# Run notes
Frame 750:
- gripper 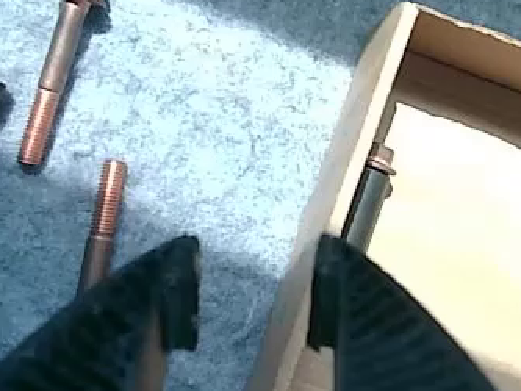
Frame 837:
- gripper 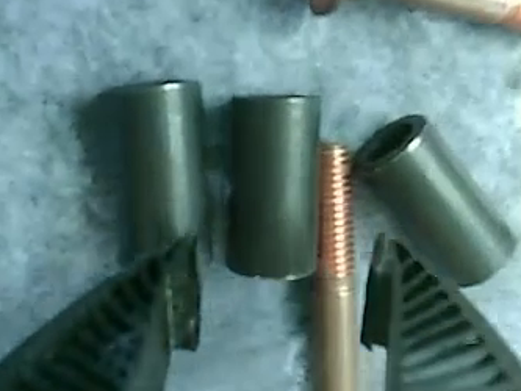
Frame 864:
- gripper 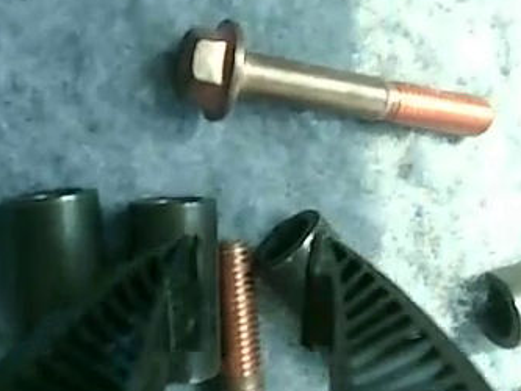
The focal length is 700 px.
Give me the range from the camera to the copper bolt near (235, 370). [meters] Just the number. 0.146
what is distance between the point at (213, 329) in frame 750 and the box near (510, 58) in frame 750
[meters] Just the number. 0.147
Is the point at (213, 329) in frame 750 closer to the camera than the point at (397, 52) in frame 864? Nope.
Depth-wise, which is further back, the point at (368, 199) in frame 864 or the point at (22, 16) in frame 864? point at (368, 199) in frame 864
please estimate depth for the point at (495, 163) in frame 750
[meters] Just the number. 0.282
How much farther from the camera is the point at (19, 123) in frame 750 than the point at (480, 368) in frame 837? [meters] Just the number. 0.165
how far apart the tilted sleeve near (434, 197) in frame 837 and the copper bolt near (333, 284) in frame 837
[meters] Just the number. 0.026
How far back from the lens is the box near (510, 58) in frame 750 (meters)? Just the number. 0.246
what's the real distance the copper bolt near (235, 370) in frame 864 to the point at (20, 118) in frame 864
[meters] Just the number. 0.066
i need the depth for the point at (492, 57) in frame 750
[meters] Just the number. 0.251
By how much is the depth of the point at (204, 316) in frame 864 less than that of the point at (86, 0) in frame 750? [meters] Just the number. 0.121
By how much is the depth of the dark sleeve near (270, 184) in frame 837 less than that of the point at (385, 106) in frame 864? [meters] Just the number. 0.022
